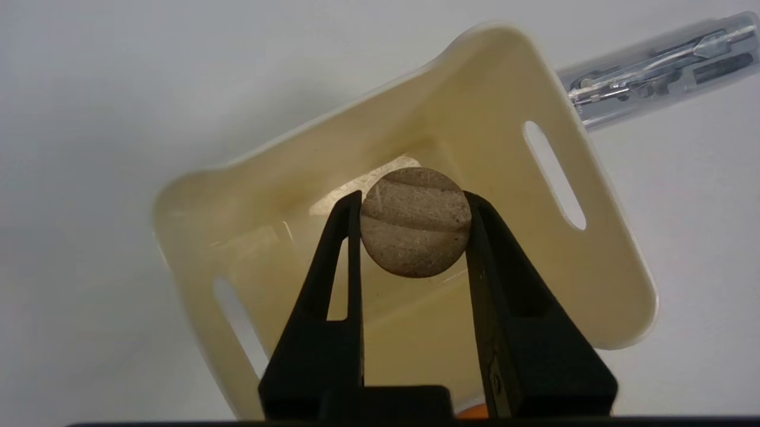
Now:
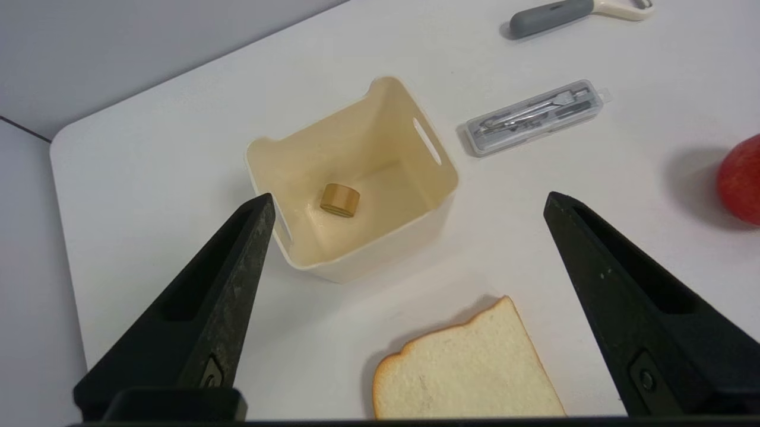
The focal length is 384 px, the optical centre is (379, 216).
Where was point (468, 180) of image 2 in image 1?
hidden
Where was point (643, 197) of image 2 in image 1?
out of view
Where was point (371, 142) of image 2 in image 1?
[405, 123]
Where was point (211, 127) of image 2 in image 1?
[96, 51]
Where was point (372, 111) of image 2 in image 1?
[431, 85]
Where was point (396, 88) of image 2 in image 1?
[503, 48]
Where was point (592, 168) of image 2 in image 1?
[724, 166]
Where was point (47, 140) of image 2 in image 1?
out of view
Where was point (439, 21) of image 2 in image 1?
out of view
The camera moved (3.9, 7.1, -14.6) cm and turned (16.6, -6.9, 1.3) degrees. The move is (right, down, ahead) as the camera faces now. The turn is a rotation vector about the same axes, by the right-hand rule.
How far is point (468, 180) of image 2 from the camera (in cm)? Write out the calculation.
Match in image 1: hidden, so can't triangulate
Estimated depth ≈ 35.9 cm
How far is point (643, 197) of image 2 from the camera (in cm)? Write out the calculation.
Match in image 1: out of view, so can't triangulate
Estimated depth ≈ 33.6 cm
